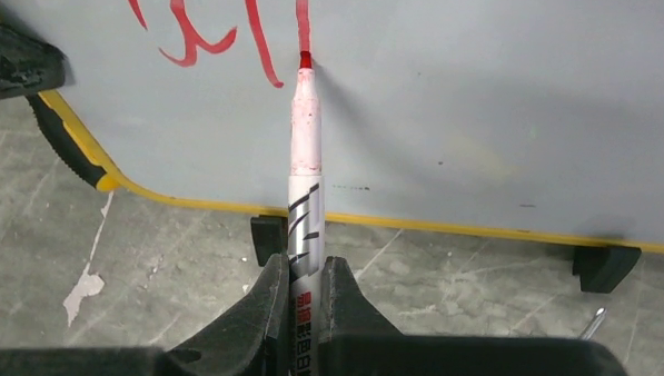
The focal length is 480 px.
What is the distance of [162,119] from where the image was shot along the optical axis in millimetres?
173

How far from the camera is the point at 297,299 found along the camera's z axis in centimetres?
12.7

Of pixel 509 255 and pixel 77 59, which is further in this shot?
pixel 509 255

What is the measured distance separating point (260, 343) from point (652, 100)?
12.9 cm

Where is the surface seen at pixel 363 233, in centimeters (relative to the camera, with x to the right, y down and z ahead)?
(1.6, 2.3, 24.2)

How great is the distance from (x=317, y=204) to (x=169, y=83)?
6.6 centimetres

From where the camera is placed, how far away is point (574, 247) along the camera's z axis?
232 millimetres

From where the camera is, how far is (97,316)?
0.260 m

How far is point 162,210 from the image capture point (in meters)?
0.251

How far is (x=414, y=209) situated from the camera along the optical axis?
8.09 inches

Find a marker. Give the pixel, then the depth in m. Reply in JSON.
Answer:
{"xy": [304, 166], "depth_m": 0.132}

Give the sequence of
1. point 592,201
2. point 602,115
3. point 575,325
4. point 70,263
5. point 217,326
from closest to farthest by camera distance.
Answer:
point 217,326 < point 602,115 < point 592,201 < point 575,325 < point 70,263

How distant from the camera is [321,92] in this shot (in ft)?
0.501

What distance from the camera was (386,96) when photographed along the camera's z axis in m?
0.152

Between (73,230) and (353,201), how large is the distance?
0.156 meters

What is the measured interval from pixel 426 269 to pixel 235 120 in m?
0.125

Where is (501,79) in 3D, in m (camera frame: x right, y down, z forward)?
(0.049, -0.031, 0.140)

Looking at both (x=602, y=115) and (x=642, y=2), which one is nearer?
(x=642, y=2)
